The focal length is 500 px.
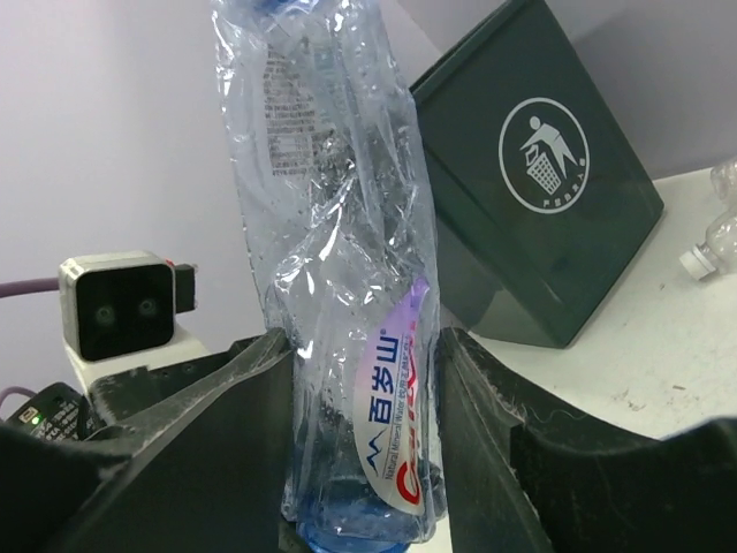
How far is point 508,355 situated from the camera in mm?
682

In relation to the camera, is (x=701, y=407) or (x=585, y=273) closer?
(x=701, y=407)

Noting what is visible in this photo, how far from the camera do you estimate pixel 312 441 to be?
0.124m

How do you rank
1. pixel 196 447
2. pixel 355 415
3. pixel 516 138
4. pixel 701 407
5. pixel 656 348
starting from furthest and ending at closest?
pixel 516 138 > pixel 656 348 > pixel 701 407 > pixel 355 415 > pixel 196 447

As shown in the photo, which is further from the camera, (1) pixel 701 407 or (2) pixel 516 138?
(2) pixel 516 138

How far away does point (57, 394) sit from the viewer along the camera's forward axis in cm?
25.2

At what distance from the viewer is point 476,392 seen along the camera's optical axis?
0.095 m

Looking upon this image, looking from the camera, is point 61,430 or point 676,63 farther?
point 676,63

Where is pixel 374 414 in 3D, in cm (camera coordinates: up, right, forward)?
(-3.4, 0.2, 12.3)

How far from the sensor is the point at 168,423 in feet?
0.250

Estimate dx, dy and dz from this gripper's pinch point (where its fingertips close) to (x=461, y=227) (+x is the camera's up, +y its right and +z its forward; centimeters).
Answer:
(7.0, 10.0, 38.2)

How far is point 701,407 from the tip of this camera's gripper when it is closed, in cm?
39.5

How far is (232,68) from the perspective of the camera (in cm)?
14.0

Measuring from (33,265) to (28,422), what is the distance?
1.590 feet

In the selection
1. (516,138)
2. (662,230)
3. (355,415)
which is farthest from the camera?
(662,230)

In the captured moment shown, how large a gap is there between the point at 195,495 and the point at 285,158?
0.313ft

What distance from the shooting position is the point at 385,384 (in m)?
0.124

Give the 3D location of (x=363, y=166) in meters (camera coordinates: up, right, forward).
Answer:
(0.030, -0.001, 0.136)

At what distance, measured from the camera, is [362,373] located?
125 mm

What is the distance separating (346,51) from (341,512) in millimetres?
121

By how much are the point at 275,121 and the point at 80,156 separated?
2.090ft

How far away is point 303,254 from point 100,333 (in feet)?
0.434

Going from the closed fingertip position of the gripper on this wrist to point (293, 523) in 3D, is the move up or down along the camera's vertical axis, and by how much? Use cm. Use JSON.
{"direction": "down", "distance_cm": 4.5}

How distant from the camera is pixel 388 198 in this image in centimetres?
13.8

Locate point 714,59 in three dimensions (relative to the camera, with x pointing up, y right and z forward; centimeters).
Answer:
(24.8, 39.6, 55.8)

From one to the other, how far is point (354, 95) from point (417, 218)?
0.038m

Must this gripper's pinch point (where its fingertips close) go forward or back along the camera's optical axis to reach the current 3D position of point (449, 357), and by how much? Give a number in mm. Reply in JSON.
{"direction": "back", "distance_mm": 28}
